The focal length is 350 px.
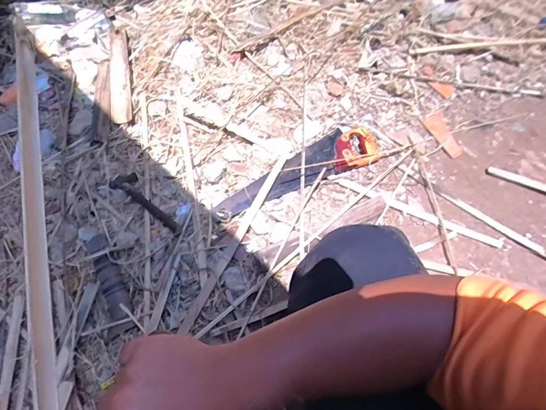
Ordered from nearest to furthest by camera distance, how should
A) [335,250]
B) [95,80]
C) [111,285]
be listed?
1. [335,250]
2. [111,285]
3. [95,80]

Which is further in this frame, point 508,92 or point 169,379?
point 508,92

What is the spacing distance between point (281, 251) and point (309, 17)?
868 millimetres

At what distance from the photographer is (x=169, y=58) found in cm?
110.6

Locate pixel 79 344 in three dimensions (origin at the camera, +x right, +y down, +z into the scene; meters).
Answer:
(-0.396, 0.285, 0.710)

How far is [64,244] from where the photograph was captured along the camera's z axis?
31.69 inches

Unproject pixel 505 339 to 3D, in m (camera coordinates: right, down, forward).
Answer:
(0.175, 0.101, 0.261)

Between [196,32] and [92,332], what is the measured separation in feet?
3.128

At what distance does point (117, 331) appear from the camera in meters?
0.724

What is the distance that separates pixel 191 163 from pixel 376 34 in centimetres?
77.2

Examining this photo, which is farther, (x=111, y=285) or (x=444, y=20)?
(x=444, y=20)

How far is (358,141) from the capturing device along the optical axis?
0.989m

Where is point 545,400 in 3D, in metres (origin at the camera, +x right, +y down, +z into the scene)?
(0.172, 0.123, 0.220)

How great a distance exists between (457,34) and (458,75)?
172mm

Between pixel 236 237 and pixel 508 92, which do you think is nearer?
pixel 236 237

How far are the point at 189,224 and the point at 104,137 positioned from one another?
13.79 inches

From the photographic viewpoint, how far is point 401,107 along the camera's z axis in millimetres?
1083

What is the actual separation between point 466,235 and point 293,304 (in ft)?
2.126

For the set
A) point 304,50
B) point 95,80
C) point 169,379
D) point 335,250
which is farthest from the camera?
point 304,50

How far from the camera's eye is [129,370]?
29.5 centimetres

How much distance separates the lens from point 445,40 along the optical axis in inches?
51.67

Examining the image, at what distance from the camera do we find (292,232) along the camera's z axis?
0.839 metres

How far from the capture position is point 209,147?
0.956 m
